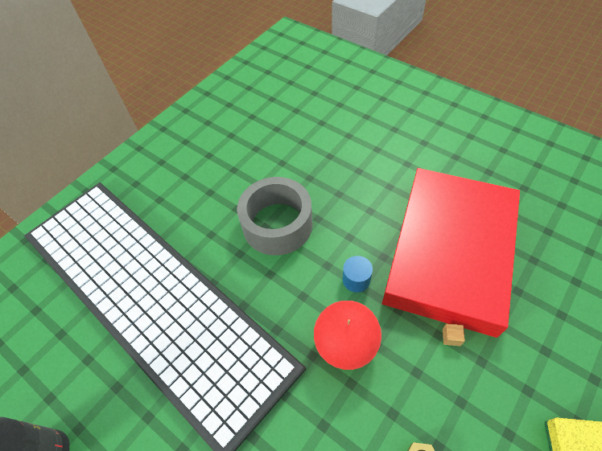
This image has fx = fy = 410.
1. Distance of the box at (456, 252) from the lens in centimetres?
52.4
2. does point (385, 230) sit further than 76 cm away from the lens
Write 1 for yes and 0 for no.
0
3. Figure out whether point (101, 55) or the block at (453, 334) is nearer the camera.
block at (453, 334)
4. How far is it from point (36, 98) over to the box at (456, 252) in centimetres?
123.5
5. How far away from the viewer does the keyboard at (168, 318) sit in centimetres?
51.9
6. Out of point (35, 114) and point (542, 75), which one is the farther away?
point (542, 75)
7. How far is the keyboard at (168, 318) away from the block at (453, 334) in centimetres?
34.7
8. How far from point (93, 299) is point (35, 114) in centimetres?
94.4
